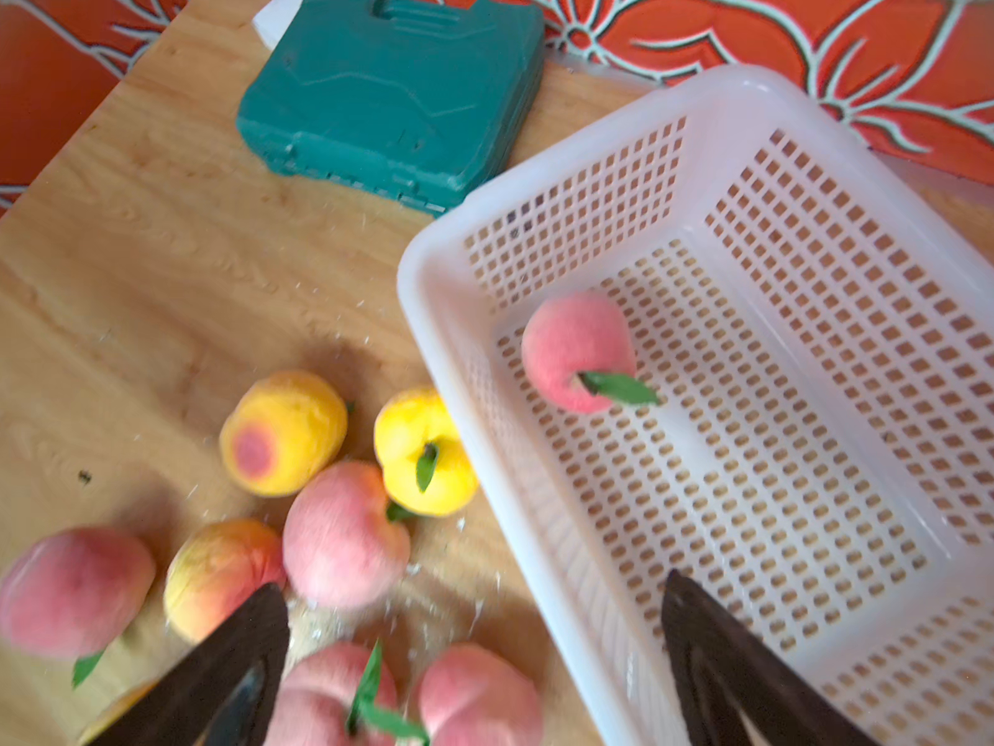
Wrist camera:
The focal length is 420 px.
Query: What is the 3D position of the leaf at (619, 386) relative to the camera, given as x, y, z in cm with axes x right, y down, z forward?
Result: (8.4, 1.2, 24.6)
